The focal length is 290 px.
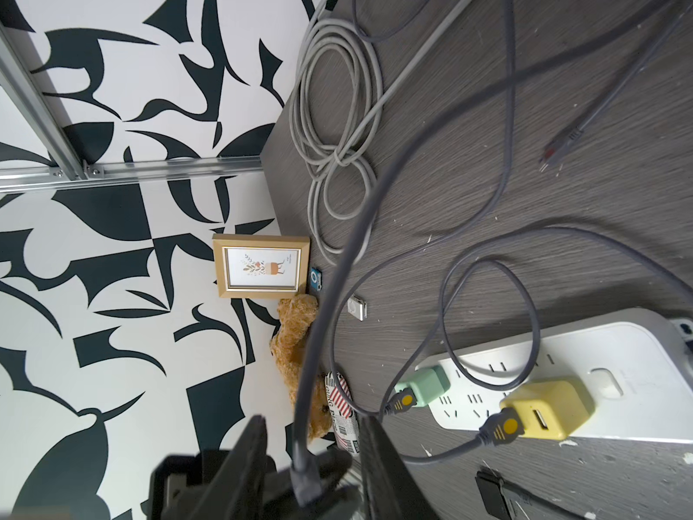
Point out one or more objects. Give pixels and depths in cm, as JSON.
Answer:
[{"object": "white packet", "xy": [338, 406], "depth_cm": 58.1}]

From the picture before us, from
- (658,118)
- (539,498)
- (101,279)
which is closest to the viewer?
(658,118)

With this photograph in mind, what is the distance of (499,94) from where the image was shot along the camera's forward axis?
0.872 feet

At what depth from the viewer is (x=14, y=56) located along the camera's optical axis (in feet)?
1.008

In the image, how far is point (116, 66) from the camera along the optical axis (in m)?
0.395

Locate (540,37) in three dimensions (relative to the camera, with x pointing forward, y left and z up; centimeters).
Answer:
(23.6, -14.4, 15.6)

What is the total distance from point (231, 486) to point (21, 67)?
53.4cm

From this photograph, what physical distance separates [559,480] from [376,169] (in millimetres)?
365

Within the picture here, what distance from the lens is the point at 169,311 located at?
2.032 feet

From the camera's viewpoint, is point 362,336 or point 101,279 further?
point 101,279

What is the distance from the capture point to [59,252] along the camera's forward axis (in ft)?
1.748

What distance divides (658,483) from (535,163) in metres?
0.240

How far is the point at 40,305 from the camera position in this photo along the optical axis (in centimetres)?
50.3

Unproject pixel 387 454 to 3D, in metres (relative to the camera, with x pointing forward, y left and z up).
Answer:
(0.072, -0.010, -0.044)

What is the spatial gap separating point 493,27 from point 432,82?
0.065 m

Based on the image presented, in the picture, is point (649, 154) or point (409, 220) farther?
point (409, 220)

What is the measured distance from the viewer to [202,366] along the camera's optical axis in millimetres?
634

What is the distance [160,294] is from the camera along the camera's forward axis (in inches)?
24.27
